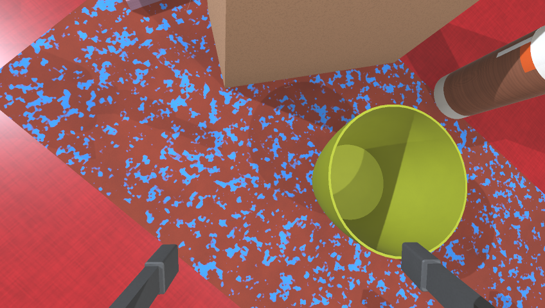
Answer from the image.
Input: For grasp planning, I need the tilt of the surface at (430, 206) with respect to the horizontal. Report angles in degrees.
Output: 81
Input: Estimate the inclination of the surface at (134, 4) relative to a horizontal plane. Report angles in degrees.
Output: 90
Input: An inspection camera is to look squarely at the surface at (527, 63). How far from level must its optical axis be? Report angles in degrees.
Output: 0
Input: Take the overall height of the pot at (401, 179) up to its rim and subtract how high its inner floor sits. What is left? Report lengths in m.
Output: 0.088
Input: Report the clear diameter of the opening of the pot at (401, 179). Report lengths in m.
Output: 0.117
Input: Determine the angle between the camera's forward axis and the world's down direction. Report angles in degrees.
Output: 13
